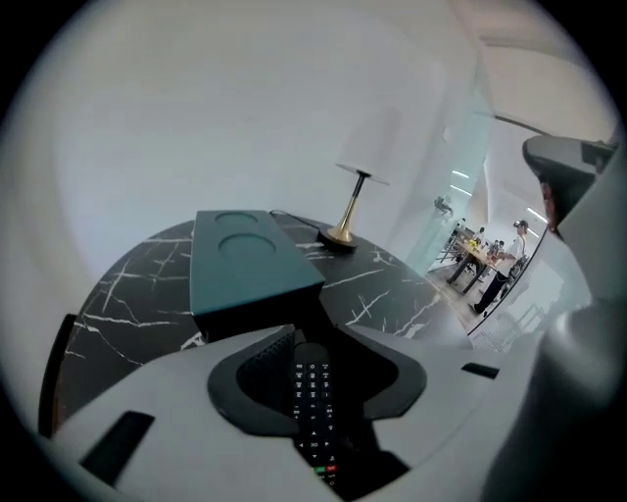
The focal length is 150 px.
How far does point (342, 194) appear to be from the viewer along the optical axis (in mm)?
591

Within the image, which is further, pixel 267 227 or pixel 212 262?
pixel 267 227

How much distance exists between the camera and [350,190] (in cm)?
59.6

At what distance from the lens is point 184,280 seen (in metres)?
0.19

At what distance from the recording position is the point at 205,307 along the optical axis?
109 mm

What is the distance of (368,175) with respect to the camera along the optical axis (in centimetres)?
32.1

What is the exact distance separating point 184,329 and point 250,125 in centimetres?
49.8

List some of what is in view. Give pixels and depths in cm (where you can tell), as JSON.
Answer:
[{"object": "teal container", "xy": [249, 260], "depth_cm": 18.0}, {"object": "remote", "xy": [314, 402]}, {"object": "table", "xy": [392, 293], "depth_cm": 30.8}]

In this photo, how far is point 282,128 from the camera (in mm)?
367

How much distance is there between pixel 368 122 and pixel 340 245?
12.50 inches

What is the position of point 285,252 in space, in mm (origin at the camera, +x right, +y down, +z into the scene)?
(-41, 2, 215)

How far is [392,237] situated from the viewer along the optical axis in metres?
0.91

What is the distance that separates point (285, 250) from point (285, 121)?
1.360 feet

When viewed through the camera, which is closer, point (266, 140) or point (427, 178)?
point (266, 140)

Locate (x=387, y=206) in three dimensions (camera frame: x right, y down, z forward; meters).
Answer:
(0.401, -0.244, 0.738)

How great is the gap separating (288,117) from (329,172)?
0.24 metres

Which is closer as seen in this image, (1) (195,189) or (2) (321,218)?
(1) (195,189)

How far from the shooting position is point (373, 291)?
299 millimetres
